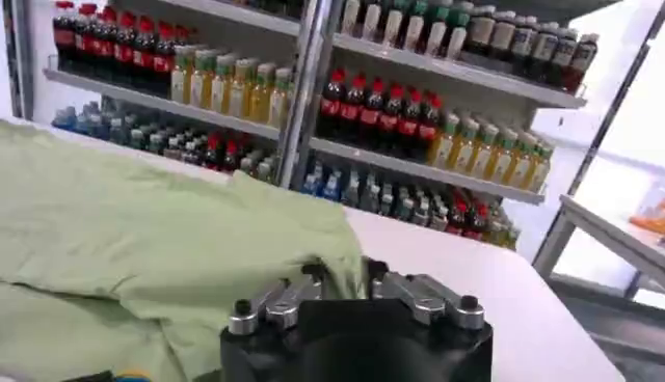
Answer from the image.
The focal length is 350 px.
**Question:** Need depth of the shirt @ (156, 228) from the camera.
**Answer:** 0.38 meters.

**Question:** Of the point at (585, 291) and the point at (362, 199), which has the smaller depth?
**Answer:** The point at (362, 199).

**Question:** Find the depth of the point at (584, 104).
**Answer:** 1.16 meters.

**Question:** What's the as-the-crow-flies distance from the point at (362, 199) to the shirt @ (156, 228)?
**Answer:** 0.97 meters.

